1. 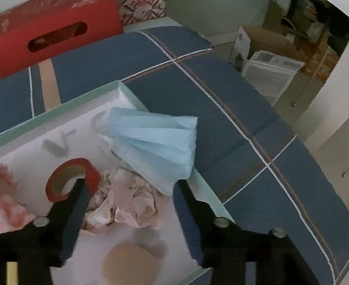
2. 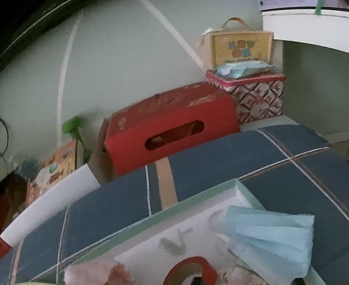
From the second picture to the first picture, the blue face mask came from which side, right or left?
Right

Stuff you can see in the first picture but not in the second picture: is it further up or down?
Down

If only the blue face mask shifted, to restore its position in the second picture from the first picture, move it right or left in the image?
Right

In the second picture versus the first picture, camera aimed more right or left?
Left

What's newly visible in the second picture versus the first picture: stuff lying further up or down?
Up

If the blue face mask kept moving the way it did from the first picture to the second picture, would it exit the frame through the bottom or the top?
The bottom

